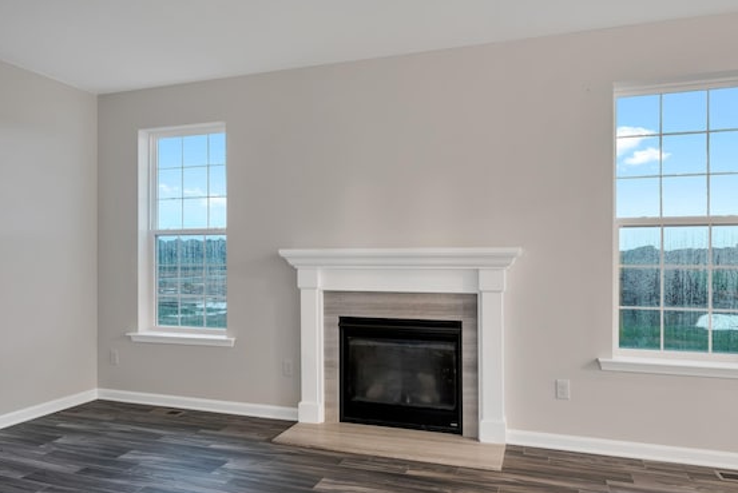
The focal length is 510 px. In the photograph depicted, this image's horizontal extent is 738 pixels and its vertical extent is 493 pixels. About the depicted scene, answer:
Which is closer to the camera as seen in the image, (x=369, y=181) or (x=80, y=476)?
(x=80, y=476)

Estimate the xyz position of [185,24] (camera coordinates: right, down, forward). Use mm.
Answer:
(-1117, -1349, 3128)

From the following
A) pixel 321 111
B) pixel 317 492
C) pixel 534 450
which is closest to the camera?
pixel 317 492

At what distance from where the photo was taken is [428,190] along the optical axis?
11.4 feet

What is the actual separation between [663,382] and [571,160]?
4.79 ft

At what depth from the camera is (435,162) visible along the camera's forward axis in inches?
137

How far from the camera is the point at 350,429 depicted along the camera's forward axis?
137 inches

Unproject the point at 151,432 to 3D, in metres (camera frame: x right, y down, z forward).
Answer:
(-1.53, 1.31, 3.55)

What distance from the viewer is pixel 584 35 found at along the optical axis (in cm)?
318

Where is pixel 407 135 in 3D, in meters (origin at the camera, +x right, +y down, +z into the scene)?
(0.27, -0.77, 3.54)

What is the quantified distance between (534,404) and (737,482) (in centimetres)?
111

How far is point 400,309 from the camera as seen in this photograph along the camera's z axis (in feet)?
11.6

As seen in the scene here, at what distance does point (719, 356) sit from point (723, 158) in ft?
3.94

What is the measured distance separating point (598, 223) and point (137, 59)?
3353 millimetres

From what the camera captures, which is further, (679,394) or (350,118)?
(350,118)

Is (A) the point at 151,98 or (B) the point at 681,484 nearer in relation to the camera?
(B) the point at 681,484

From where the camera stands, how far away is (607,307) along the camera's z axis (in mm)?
3115

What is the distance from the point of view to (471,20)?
120 inches

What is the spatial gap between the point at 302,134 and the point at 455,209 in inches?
50.7

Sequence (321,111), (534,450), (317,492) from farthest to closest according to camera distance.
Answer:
(321,111)
(534,450)
(317,492)

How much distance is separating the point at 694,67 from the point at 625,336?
5.49 ft

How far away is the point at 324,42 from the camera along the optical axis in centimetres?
338

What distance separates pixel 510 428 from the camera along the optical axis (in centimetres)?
328
